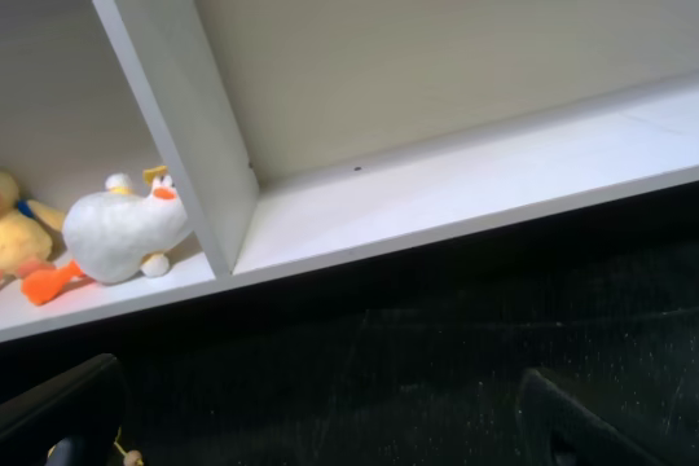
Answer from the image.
Question: Horizontal direction for moving the white divider at (154, 27) to the yellow duck at (5, 234)? (left/right)
Answer: left

Question: To head to the yellow duck at (5, 234), should the white divider at (154, 27) move down or up in the image?
Answer: down

Question: If the gripper moves 0.5 meters forward, will its fingertips undershoot the white divider at (154, 27)? (Y/N)
Answer: N

